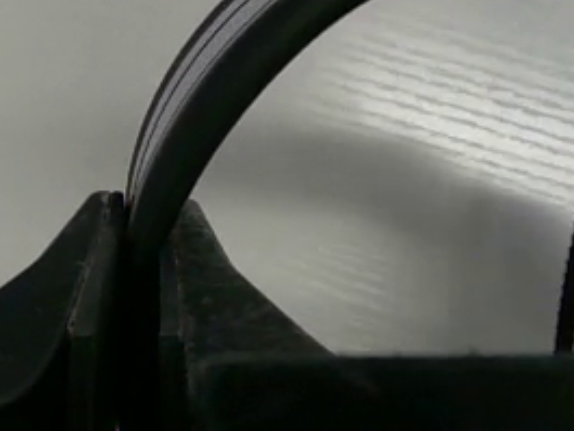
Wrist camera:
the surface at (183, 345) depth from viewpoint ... 8.3 cm
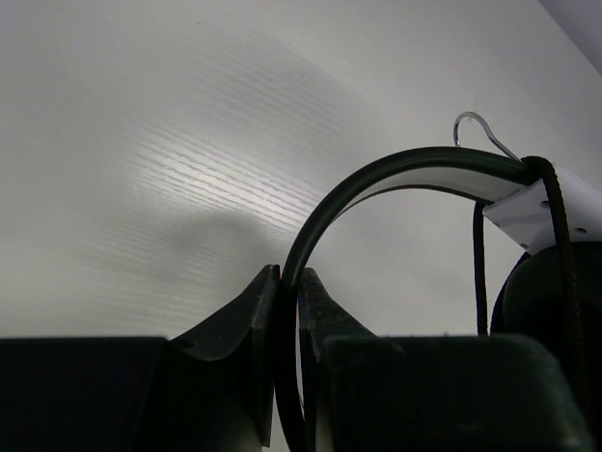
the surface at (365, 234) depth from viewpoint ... 30.1 cm
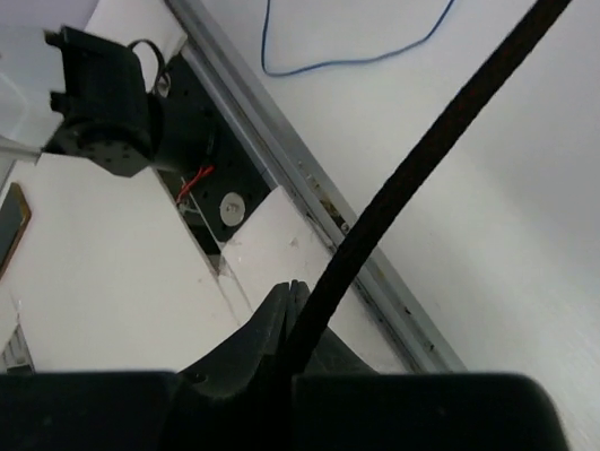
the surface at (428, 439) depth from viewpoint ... 3.0 cm
